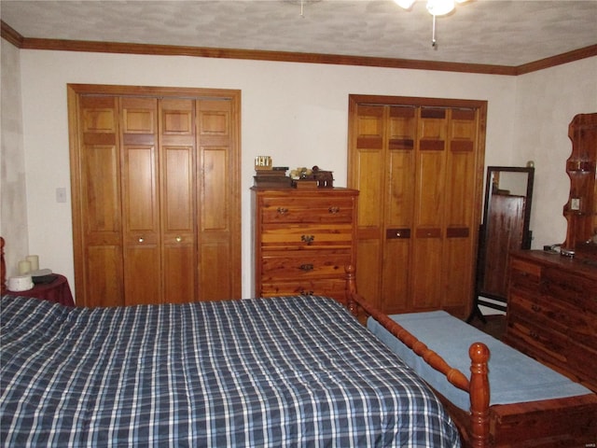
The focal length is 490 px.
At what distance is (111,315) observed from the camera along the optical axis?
8.45 ft

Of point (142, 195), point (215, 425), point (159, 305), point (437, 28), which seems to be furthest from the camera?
point (142, 195)

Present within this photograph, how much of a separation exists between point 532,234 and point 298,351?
3144 millimetres

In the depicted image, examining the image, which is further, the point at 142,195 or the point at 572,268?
the point at 142,195

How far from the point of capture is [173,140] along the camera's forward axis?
400 centimetres

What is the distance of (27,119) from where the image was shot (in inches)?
148

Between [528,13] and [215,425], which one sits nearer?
[215,425]

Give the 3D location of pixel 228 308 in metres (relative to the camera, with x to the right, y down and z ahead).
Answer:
(-0.39, 0.47, 2.71)

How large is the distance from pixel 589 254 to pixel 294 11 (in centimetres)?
268

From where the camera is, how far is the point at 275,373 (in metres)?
1.89

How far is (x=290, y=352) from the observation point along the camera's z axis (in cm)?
210

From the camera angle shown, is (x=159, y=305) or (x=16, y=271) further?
(x=16, y=271)

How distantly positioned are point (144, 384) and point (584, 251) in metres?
3.23

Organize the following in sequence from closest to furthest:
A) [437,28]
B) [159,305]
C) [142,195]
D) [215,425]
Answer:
[215,425] < [159,305] < [437,28] < [142,195]

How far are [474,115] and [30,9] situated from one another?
3.65 metres

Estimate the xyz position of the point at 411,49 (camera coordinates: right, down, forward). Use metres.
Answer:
(0.91, -1.40, 3.90)

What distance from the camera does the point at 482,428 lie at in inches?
70.9

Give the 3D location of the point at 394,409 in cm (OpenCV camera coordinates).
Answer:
(34, 65, 171)

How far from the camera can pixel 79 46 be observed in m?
3.74

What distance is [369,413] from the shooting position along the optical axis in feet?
5.55

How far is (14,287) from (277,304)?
5.80ft

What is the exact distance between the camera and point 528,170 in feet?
13.9

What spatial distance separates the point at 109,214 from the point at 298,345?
8.04 ft
